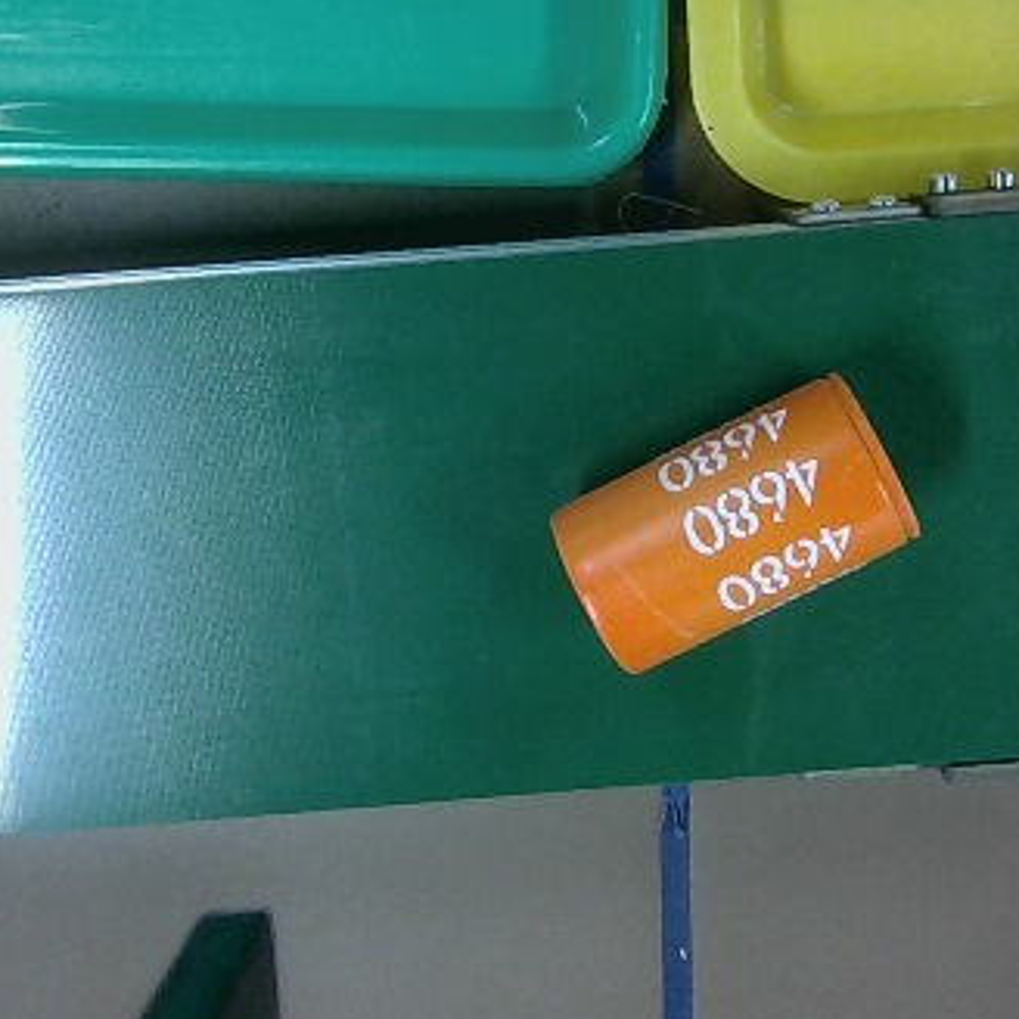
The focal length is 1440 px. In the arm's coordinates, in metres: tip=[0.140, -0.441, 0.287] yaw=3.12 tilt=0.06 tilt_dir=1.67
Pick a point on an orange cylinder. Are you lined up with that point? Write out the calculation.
Orange cylinder: at (750, 517)
Where the gripper would land: (645, 533)
Gap right in the picture ≈ 0.025 m
Gap up in the picture ≈ 0.005 m
Picture right, in the arm's axes = (cos(yaw), sin(yaw)) = (cos(3.12), sin(3.12)) = (-1.000, 0.022)
Picture up, in the arm's axes = (-sin(yaw), cos(yaw)) = (-0.022, -1.000)
Move = gap right · picture right + gap up · picture up = 0.025 · (-1.000, 0.022) + 0.005 · (-0.022, -1.000) = (-0.025, -0.004) m
Goal = tip + move = (0.140, -0.441) + (-0.025, -0.004) = (0.115, -0.445) m
Length of the move = √((-0.025)² + (-0.004)²) = 0.025 m
Lined up (within 0.02 m)? 0.025 ≥ 0.02, so no
